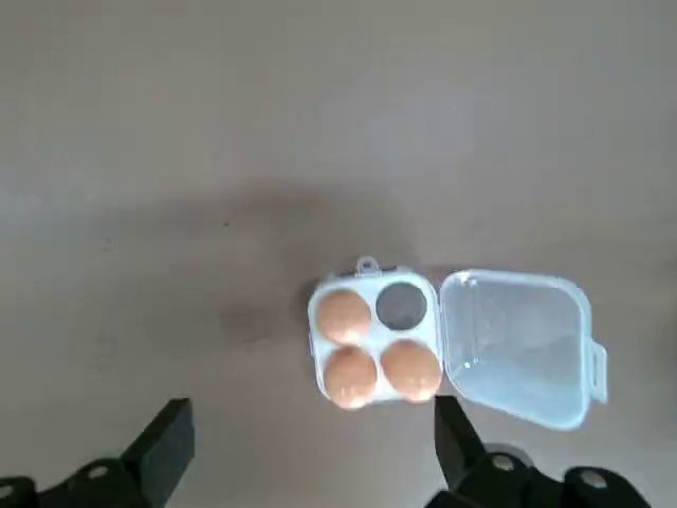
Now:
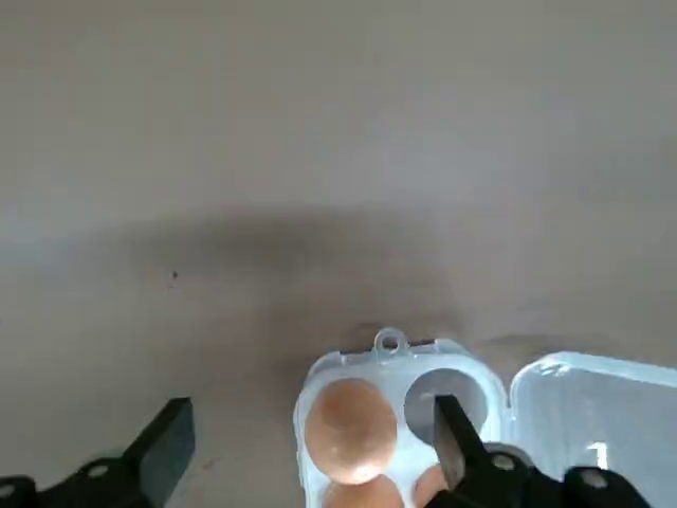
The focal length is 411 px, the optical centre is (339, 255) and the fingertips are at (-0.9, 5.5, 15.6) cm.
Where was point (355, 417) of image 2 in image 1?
[346, 309]
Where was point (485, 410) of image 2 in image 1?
[425, 307]
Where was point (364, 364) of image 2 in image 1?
[351, 278]
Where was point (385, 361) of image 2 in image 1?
[364, 276]
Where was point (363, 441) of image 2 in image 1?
[350, 322]
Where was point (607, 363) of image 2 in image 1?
[503, 275]
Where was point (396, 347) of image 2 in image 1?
[370, 267]
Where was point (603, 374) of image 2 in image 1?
[501, 282]
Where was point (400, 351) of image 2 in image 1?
[373, 270]
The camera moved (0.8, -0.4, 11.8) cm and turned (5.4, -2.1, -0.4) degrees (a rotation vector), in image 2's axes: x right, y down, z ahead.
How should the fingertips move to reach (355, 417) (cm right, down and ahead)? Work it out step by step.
Match in image 1: (346, 309)
Lens distortion: small
With the camera's turn undone = (346, 309) rotated by (-5.4, 2.1, 0.4) degrees = (361, 349)
Disparity in y = 349 - 417 = -68 px
Pixels from centre = 349 - 255 = 94 px
Depth = (focal length * move down - pixels from centre * move ahead) / disparity = (411 * (-0.4) - 94 * 11.8) / (-68) = (-164.4 - 1109.2) / (-68) = -1273.6 / (-68) = 18.7 cm
Right of the camera = (x - centre x) * depth / focal length = (355 - 339) * 18.7 / 411 = 0.7 cm
Down from the camera = (y - centre y) * depth / focal length = (417 - 255) * 18.7 / 411 = 7.4 cm
From the fingertips = (right, down, depth) - fingertips = (0.7, 7.4, 18.7) - (-0.9, 5.5, 15.6) = (1.6, 1.9, 3.1) cm
Between the fingers? no
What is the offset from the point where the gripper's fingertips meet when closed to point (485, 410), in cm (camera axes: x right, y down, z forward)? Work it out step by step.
Match in image 1: (425, 307)
Lens distortion: small
With the camera's turn undone = (425, 307) rotated by (-5.4, 2.1, 0.4) degrees = (442, 348)
Disparity in y = 348 - 410 = -62 px
Pixels from centre = 348 - 255 = 93 px
Depth = (focal length * move down - pixels from centre * move ahead) / disparity = (411 * (-0.4) - 93 * 11.8) / (-62) = (-164.4 - 1097.4) / (-62) = -1261.8 / (-62) = 20.4 cm
Right of the camera = (x - centre x) * depth / focal length = (485 - 339) * 20.4 / 411 = 7.2 cm
Down from the camera = (y - centre y) * depth / focal length = (410 - 255) * 20.4 / 411 = 7.7 cm
From the fingertips = (right, down, depth) - fingertips = (7.2, 7.7, 20.4) - (-0.9, 5.5, 15.6) = (8.1, 2.2, 4.8) cm
Between the fingers? no
